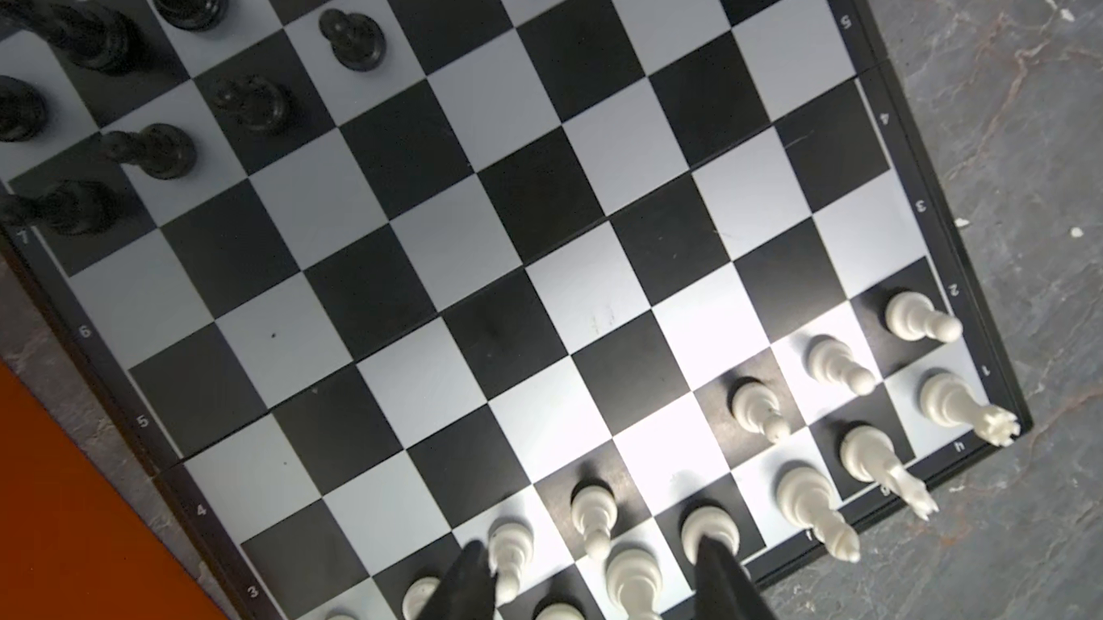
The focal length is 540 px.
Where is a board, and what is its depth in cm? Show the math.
Pixel: (540, 199)
Opposite edges: (122, 431), (873, 21)
Apparent span = √((873 - 122)² + (431 - 21)²) = 856 px
Physical span ≈ 27.8 cm
Distance from the camera = focal length · physical span / apparent span = 540 · 27.8 / 856 = 17.5 cm
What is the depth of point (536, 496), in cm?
18.9
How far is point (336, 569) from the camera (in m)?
0.187
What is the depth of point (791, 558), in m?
0.200
